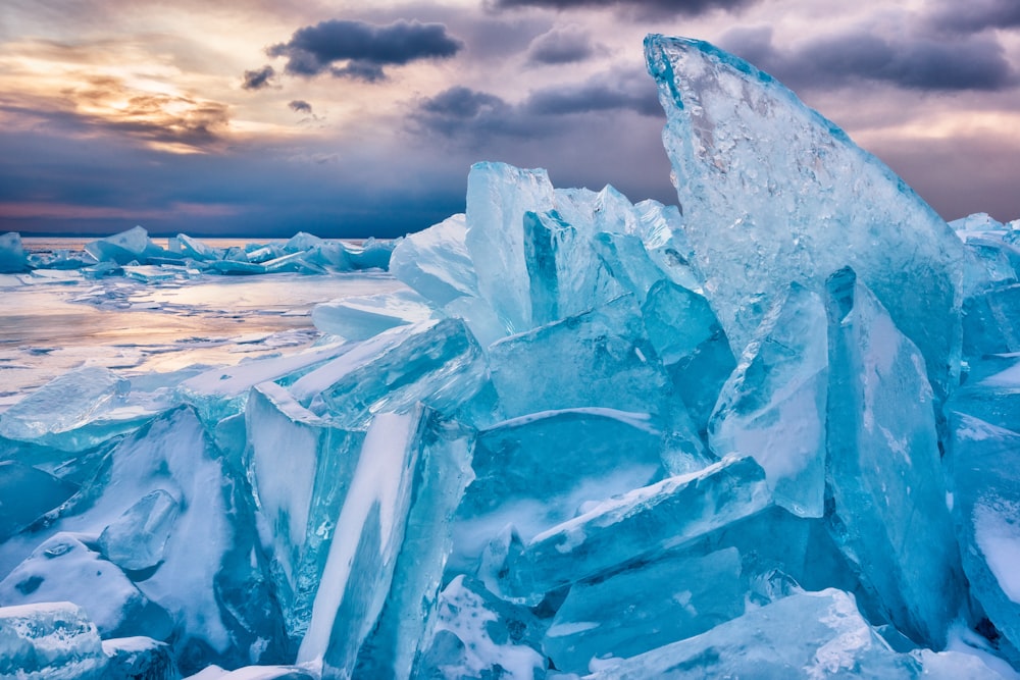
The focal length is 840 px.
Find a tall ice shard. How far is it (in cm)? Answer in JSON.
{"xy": [795, 203], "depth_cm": 266.3}
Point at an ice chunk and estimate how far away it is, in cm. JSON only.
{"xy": [887, 465], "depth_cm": 206.7}
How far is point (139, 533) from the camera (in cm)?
235.7
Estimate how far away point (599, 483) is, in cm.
245.7
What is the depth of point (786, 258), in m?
2.66
